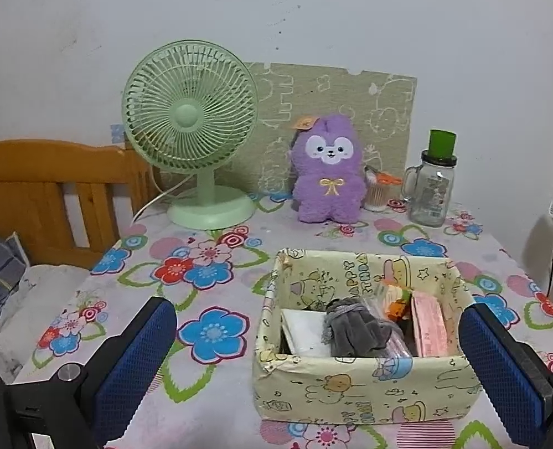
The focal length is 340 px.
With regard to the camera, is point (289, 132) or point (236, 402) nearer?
point (236, 402)

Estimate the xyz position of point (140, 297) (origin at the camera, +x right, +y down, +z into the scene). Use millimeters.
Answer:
(-189, 102, 441)

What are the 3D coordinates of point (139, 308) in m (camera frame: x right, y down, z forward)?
(-0.184, 0.112, 0.421)

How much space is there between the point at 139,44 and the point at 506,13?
85.6cm

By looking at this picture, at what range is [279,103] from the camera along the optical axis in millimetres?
697

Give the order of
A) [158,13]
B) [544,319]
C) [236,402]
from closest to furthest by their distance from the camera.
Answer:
[236,402] → [544,319] → [158,13]

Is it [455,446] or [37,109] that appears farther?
[37,109]

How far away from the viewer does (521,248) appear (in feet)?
2.716

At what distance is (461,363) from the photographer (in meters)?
0.222

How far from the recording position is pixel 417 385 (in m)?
0.237

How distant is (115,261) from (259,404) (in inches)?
14.15

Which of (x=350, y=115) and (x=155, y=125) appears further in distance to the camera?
(x=350, y=115)

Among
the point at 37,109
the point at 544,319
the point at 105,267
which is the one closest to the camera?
the point at 544,319

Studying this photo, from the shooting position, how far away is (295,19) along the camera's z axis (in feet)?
2.010

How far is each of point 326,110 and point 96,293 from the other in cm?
56.9

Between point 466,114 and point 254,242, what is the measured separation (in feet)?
1.844

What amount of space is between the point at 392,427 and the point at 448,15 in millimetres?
769

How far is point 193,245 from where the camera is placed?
571mm

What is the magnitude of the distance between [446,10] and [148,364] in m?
0.808

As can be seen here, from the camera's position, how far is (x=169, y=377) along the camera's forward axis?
0.326 meters

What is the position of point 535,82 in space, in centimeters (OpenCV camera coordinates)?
(63.9, -35.2, 61.5)

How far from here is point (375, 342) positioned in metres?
0.262

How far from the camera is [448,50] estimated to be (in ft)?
2.013
